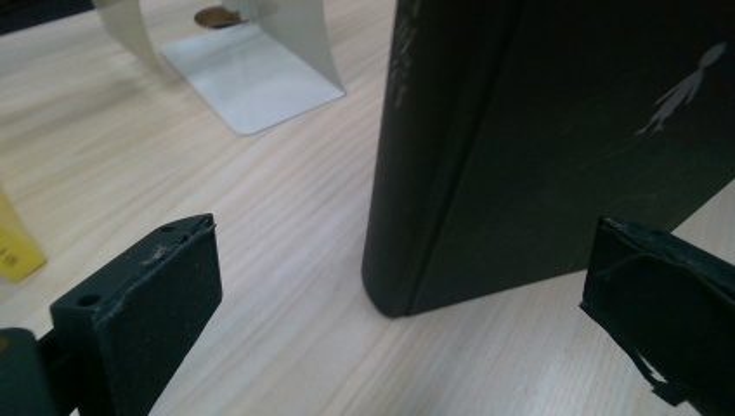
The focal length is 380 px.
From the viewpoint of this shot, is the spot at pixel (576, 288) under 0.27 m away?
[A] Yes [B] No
[A]
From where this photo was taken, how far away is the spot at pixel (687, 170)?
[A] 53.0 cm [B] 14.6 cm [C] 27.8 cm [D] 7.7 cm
[B]
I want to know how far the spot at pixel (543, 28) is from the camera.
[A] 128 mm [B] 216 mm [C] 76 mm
[C]
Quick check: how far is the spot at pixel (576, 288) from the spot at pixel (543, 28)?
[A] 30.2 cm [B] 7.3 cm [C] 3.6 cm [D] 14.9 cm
[D]
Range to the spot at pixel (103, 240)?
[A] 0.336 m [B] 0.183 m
[B]
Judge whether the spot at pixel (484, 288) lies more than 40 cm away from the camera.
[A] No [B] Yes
[A]
